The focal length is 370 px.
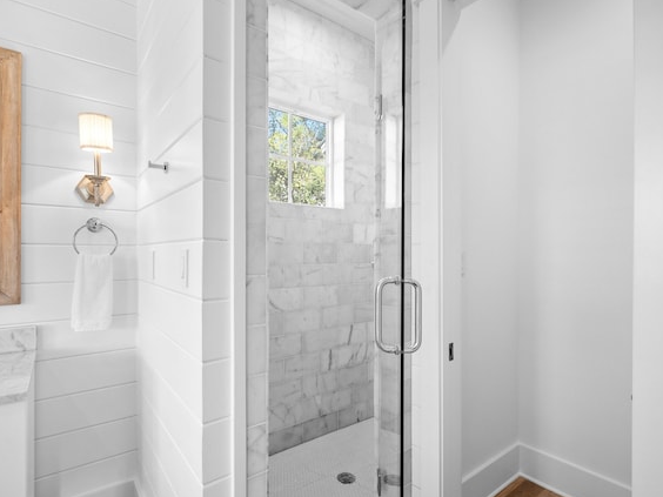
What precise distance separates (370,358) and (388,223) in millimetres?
1743

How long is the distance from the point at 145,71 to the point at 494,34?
174 centimetres

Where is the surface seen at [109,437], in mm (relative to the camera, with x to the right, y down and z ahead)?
(-976, 834, 1577)

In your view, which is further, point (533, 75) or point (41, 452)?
point (533, 75)

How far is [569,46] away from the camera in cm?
197

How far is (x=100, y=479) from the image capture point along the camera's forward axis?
1.55m

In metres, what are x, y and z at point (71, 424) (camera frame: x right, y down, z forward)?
(-1.09, 0.74, 1.50)

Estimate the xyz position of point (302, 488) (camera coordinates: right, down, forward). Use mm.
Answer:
(-135, 1112, 1679)

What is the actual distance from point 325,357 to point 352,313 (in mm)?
355

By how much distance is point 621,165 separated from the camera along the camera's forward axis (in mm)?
1787

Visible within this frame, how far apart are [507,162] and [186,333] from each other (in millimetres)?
1868

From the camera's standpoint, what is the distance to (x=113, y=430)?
62.4 inches

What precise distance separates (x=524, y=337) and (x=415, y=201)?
1218 mm

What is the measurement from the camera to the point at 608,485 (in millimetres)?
1767

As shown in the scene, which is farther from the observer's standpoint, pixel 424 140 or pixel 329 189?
pixel 329 189

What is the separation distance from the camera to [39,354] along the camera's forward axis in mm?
1442

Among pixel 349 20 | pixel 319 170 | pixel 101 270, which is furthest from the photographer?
pixel 319 170

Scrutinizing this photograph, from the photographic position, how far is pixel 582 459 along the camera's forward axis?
1871 mm

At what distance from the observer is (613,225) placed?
1.82 metres

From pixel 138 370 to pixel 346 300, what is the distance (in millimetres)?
1342

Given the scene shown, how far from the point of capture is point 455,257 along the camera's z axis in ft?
4.61

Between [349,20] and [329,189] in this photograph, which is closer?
[349,20]

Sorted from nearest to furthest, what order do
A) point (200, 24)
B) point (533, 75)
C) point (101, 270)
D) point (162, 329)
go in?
point (200, 24) < point (162, 329) < point (101, 270) < point (533, 75)
